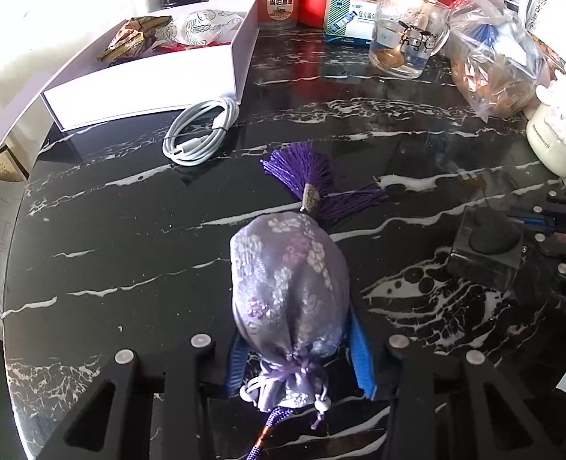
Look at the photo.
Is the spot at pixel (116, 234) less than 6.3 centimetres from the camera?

No

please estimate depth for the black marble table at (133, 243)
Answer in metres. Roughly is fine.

0.15

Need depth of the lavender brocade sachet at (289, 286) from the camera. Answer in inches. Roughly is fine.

3

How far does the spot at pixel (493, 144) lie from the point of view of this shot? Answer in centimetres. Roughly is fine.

21

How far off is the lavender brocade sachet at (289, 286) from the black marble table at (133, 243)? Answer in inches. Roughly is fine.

5

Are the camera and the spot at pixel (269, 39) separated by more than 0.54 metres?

No

